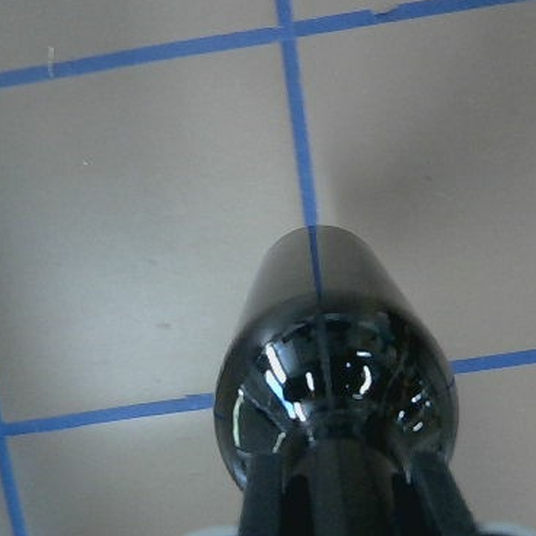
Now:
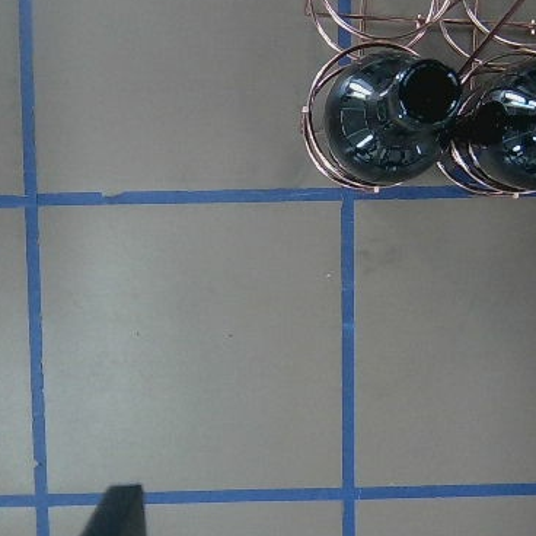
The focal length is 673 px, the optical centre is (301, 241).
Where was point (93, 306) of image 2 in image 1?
[373, 151]
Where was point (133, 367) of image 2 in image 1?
[426, 218]
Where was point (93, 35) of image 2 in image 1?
out of view
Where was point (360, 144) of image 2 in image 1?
out of view
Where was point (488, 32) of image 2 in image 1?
out of view
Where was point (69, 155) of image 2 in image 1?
out of view
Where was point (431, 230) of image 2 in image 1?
out of view
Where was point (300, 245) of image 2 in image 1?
out of view
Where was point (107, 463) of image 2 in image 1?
hidden
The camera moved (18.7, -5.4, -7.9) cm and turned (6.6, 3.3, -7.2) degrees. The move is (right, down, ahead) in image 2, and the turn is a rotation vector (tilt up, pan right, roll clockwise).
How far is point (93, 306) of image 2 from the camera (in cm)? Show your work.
Same point in image 1: (373, 151)
Lens distortion: small
Corrected for the turn = (373, 151) rotated by (-6.6, -3.3, 7.2) degrees = (339, 236)
Shift in x = 339 − 93 = 246 px
Pixels from centre = 339 − 301 = 38 px
Depth = (focal length × move right − pixels from centre × move ahead) ÷ shift = (673 × 18.7 − 38 × (-7.9)) ÷ 246 = (12585.1 − (-300.2)) ÷ 246 = 12885.3 ÷ 246 = 52.4 cm
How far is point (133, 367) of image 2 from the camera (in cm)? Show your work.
Same point in image 1: (426, 218)
Lens distortion: small
Corrected for the turn = (426, 218) rotated by (-6.6, -3.3, 7.2) degrees = (384, 309)
Shift in x = 384 − 133 = 251 px
Pixels from centre = 384 − 301 = 83 px
Depth = (focal length × move right − pixels from centre × move ahead) ÷ shift = (673 × 18.7 − 83 × (-7.9)) ÷ 251 = (12585.1 − (-655.7)) ÷ 251 = 13240.8 ÷ 251 = 52.8 cm
